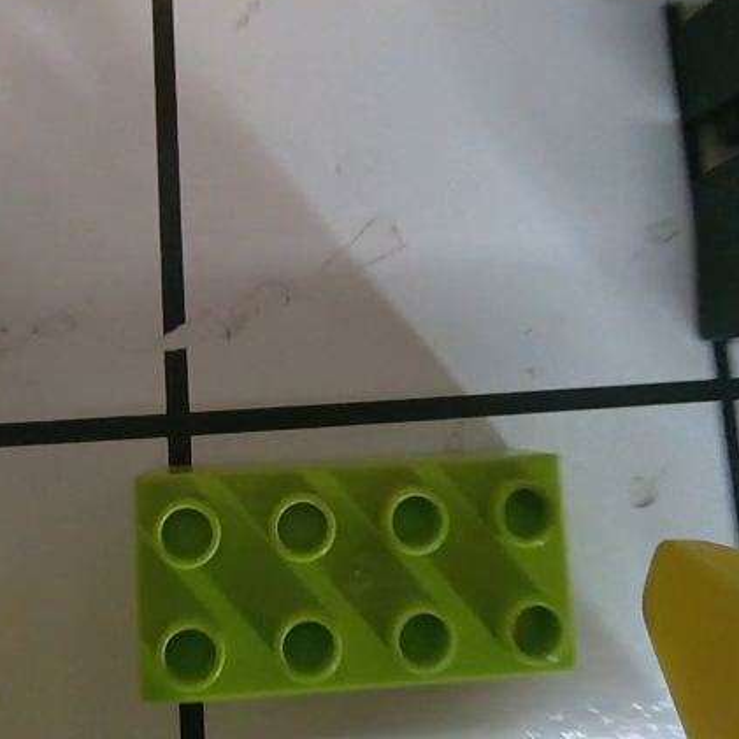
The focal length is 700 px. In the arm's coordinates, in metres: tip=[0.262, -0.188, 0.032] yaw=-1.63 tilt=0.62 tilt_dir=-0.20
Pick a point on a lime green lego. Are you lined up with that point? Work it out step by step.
Lime green lego: at (350, 574)
Spot straight below the gripper: (296, 567)
Gap right in the image ≈ 0.007 m
Gap up in the image ≈ -0.002 m
Image right, in the arm's axes = (cos(yaw), sin(yaw)) = (cos(-1.63), sin(-1.63)) = (-0.059, -0.998)
Image up, in the arm's axes = (-sin(yaw), cos(yaw)) = (0.998, -0.059)
Move = gap right × image right + gap up × image up = 0.007 × (-0.059, -0.998) + (-0.002) × (0.998, -0.059) = (-0.002, -0.007) m
Goal = tip + move = (0.262, -0.188) + (-0.002, -0.007) = (0.260, -0.195) m
Distance to move = √((-0.002)² + (-0.007)²) = 0.007 m
Lined up (within 0.02 m)? 0.007 < 0.02, so yes
